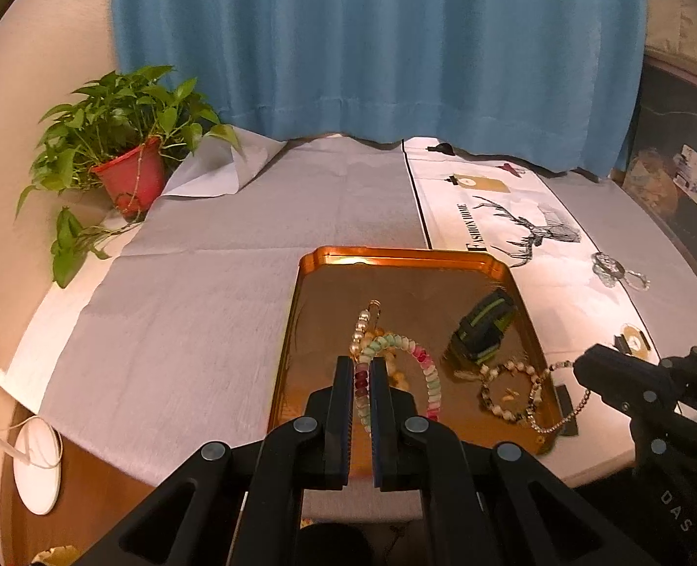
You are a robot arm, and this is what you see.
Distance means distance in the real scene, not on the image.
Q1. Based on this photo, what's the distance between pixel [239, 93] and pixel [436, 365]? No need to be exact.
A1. 63 centimetres

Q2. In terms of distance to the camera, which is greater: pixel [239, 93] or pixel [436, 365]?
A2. pixel [239, 93]

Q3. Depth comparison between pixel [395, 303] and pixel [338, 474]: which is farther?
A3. pixel [395, 303]

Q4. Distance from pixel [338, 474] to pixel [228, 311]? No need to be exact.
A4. 29 centimetres

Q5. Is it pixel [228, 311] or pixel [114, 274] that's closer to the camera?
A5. pixel [228, 311]

